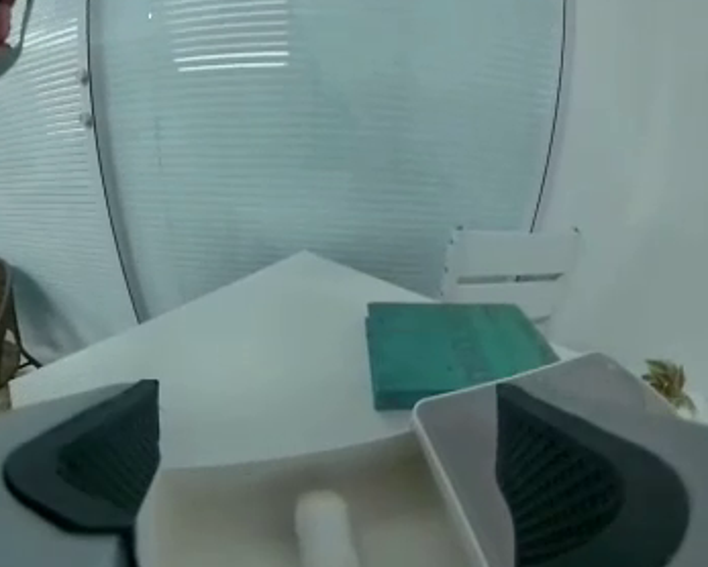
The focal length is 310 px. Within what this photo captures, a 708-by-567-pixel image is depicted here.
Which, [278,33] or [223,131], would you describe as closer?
[278,33]

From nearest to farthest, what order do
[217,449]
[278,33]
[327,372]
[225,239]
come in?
1. [217,449]
2. [327,372]
3. [278,33]
4. [225,239]

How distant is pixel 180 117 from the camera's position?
1.873 feet

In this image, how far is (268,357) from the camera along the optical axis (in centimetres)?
41.9

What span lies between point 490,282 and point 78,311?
129.2 cm

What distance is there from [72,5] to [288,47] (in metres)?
0.605

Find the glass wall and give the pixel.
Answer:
[337,90]

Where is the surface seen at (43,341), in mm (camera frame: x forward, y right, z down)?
(947, -1304, 302)

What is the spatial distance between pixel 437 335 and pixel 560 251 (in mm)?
486

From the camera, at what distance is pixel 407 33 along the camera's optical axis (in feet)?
1.632

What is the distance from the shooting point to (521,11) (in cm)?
46.1

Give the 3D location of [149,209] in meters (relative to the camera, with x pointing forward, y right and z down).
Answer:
(0.683, -0.531, -0.184)

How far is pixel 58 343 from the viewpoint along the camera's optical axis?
94.5 centimetres

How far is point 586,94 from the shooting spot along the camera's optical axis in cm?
52.5

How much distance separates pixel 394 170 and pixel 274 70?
33.8cm

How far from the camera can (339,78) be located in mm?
545

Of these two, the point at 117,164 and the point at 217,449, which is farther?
the point at 117,164

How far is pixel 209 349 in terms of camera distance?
41.9cm
